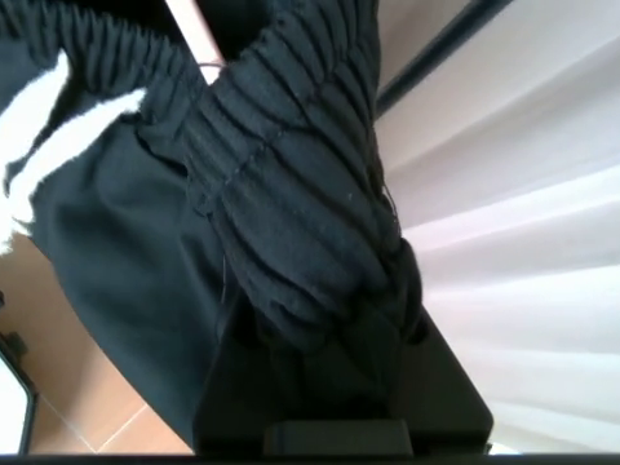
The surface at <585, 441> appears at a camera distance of forty inches.
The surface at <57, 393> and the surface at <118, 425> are seven inches apart.
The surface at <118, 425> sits forty inches from the camera.
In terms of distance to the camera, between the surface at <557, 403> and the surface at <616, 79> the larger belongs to the surface at <557, 403>.
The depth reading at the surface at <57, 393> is thirty-eight inches.
